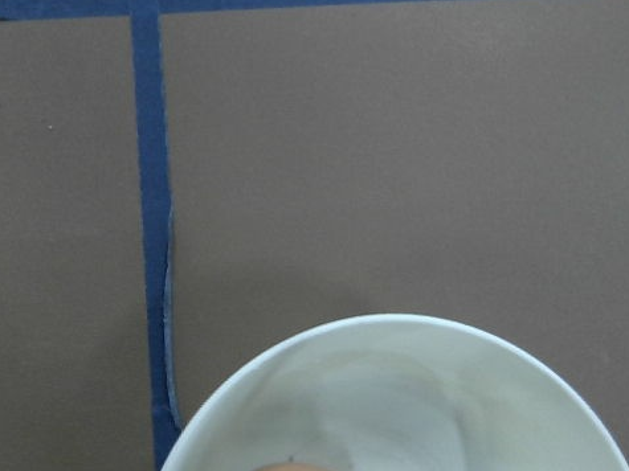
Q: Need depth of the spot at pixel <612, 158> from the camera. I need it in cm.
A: It's about 22.1 cm away.
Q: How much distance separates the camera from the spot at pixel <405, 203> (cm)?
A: About 20.8 cm.
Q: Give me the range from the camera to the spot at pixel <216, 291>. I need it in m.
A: I'd estimate 0.193 m.
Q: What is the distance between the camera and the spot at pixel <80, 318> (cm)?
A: It's about 18.6 cm away.
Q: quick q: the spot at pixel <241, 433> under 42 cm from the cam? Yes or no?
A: Yes.
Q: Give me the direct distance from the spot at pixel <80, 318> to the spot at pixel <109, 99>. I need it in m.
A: ~0.072 m
